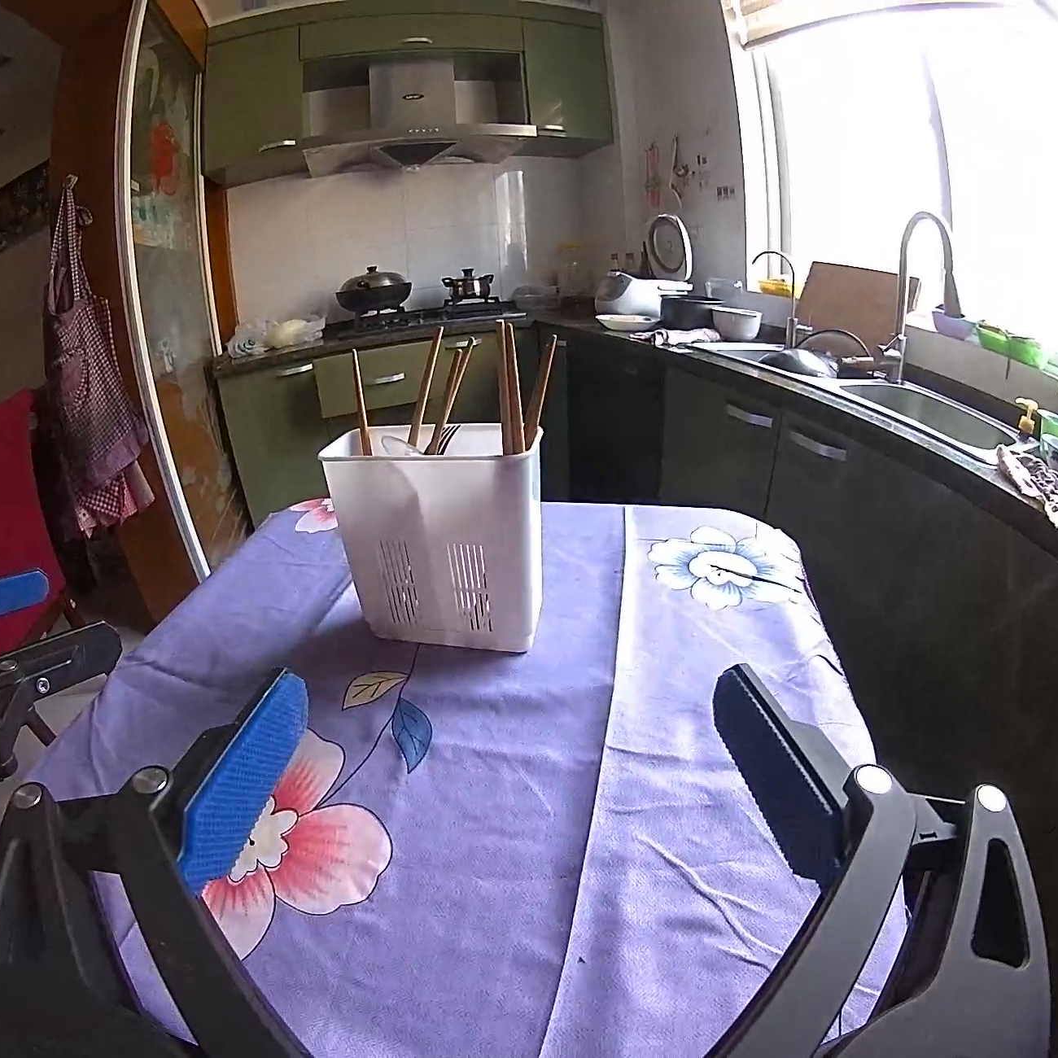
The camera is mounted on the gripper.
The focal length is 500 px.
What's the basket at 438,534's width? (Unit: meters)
About 0.139 meters.
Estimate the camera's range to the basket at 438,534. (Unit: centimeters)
That's 32.3 centimeters.
